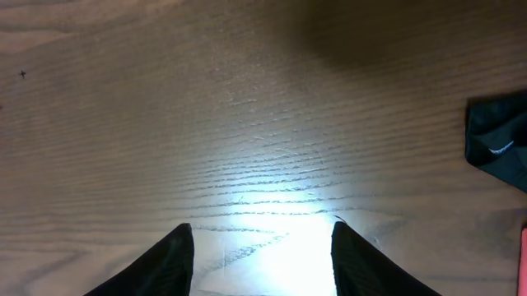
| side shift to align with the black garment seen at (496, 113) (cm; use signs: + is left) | -14.2 |
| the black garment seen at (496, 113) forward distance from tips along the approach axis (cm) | 8.3 |
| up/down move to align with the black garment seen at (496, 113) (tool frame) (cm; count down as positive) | -2.3 |
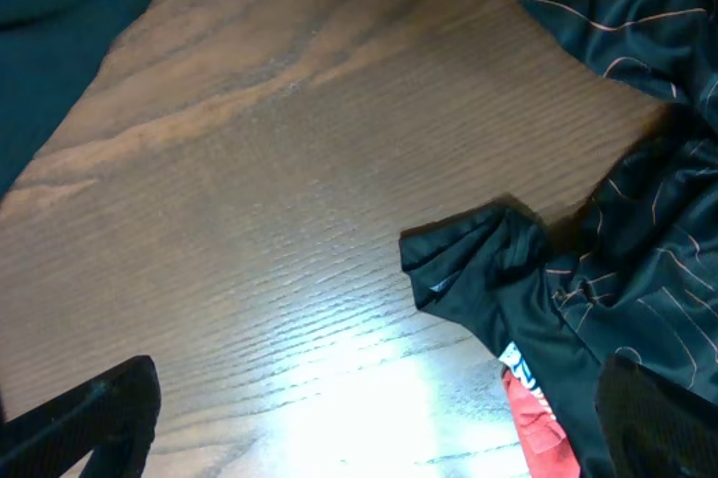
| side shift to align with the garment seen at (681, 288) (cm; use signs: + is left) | -14.8 |
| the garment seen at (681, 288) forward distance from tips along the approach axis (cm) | 11.2 |
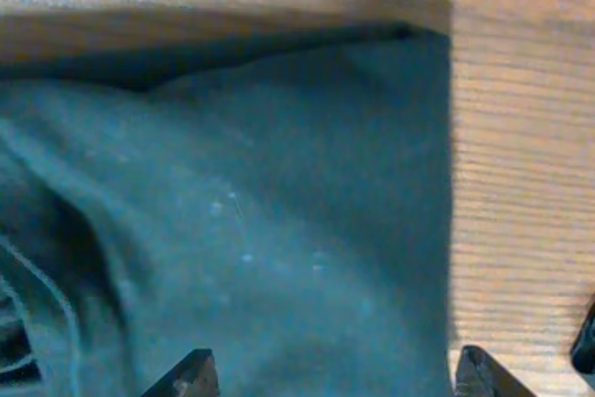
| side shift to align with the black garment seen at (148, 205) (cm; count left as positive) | 6.6 |
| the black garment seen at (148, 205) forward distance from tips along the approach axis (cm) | 9.7 |
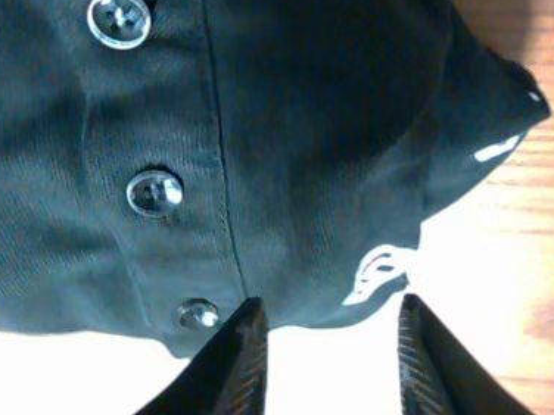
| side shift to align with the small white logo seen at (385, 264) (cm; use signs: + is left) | -1.5 |
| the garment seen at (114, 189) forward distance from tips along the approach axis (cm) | 1.7 |
